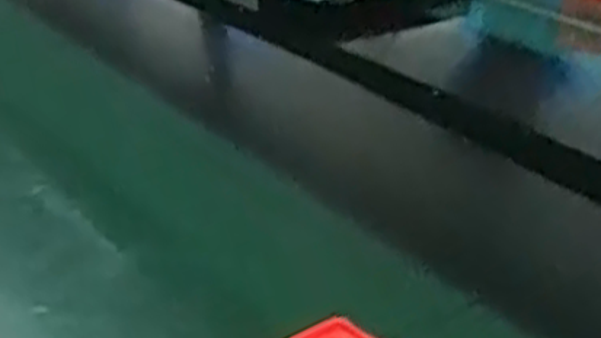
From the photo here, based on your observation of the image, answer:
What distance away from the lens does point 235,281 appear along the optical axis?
2.122 feet

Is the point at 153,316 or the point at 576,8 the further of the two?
the point at 576,8

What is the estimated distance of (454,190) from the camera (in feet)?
4.486

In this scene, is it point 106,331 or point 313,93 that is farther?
point 313,93

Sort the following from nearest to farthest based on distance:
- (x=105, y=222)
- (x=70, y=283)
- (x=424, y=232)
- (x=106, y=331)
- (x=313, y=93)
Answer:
(x=106, y=331), (x=70, y=283), (x=105, y=222), (x=313, y=93), (x=424, y=232)

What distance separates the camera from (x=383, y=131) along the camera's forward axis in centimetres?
131.4

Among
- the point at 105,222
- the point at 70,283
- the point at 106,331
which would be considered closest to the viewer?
the point at 106,331

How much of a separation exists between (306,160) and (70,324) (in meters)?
0.771

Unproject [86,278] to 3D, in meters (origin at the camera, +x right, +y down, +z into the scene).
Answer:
(-0.137, 0.071, 0.691)

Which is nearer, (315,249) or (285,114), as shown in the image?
(315,249)

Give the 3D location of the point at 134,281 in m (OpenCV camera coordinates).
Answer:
(-0.104, 0.071, 0.675)

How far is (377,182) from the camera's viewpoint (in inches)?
54.88

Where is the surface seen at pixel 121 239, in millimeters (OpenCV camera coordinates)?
(-124, 49, 742)

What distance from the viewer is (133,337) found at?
61.6 cm

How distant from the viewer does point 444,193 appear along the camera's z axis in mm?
1384

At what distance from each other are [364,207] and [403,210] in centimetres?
5.4

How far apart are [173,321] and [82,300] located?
72mm

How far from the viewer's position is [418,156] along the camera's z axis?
134.9cm

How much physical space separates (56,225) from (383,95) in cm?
57.5

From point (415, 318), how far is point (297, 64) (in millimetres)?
664

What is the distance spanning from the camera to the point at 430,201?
55.05 inches

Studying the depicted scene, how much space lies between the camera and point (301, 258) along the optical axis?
66.2 centimetres

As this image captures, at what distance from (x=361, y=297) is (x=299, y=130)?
0.704 meters
